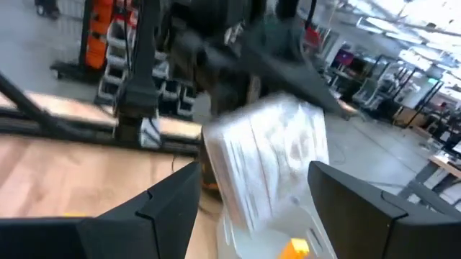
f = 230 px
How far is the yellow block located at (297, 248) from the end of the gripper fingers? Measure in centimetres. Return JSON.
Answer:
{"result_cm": 37.5}
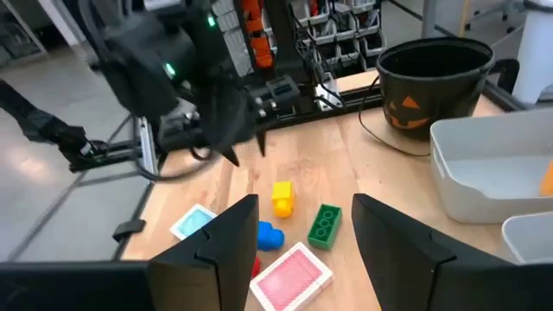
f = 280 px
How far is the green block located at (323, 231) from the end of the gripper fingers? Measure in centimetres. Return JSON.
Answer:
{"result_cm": 30.7}
